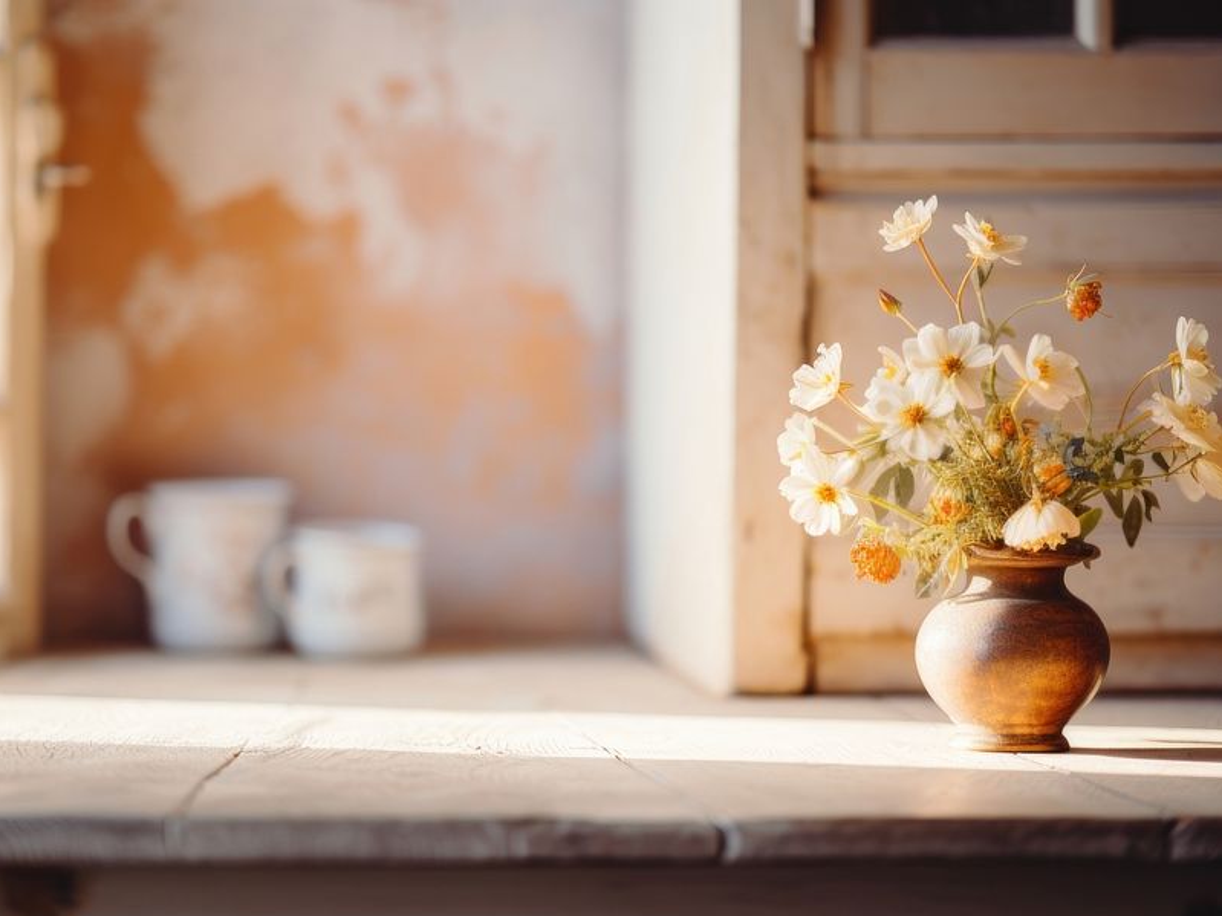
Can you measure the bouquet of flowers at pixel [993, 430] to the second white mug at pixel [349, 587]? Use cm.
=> 53 cm
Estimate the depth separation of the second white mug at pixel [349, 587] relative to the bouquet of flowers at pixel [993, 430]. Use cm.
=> 34 cm
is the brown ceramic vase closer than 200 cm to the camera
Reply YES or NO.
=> YES
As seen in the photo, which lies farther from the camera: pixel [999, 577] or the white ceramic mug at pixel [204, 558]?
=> The white ceramic mug at pixel [204, 558]
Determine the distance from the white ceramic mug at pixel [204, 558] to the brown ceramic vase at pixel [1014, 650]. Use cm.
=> 64 cm
